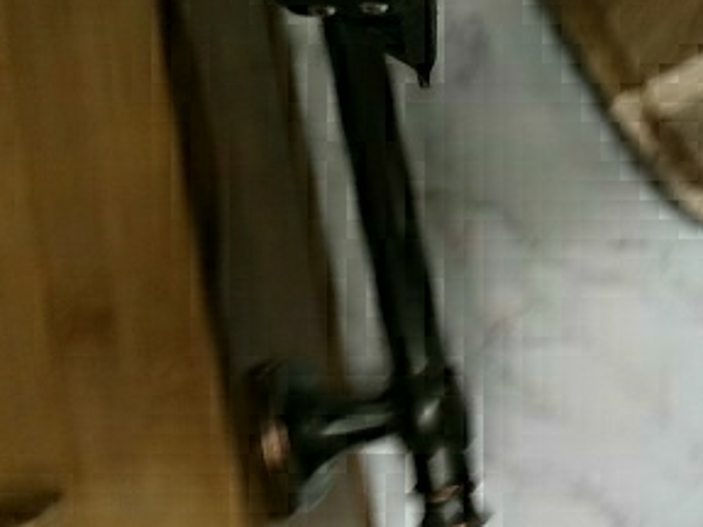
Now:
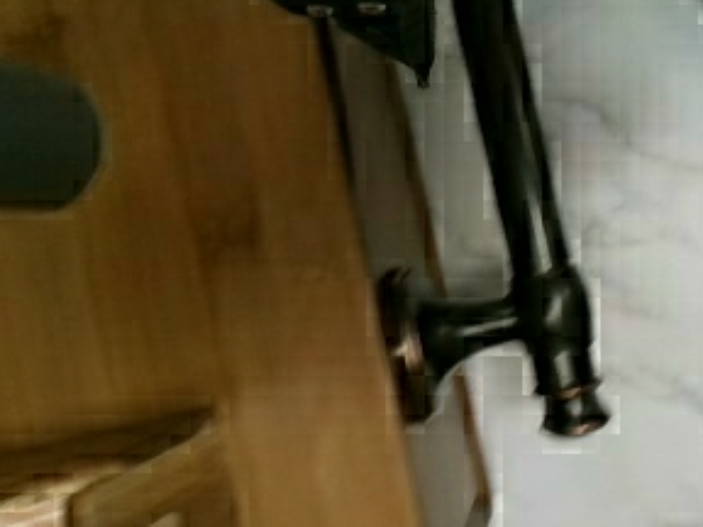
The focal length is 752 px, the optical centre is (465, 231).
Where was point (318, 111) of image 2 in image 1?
[180, 208]
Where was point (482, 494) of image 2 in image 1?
out of view
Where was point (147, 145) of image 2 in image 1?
[14, 233]
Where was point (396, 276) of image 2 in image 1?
[260, 374]
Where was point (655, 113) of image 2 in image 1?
[561, 218]
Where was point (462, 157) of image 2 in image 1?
hidden
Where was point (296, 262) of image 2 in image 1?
[145, 358]
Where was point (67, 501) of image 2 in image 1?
out of view
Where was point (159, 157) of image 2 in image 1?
[24, 245]
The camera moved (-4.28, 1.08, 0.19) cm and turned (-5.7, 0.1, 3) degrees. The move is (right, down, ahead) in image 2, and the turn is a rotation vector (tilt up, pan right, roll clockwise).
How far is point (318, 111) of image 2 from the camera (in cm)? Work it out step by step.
In image 1: (180, 208)
Lens distortion: small
Corrected for the turn = (180, 208) rotated by (5.7, -0.1, -3) degrees = (174, 148)
Parallax in x = 174 − 318 = -144 px
Pixels from centre = 174 − 465 = -291 px
Depth = (focal length × move right − pixels from centre × move ahead) / parallax = (752 × (-4.28) − (-291) × 0.19) / (-144) = (-3218.56 − (-55.29)) / (-144) = -3163.27 / (-144) = 22.0 cm
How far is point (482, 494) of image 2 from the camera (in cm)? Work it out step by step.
In image 1: out of view, so can't triangulate
Estimated depth ≈ 32.5 cm
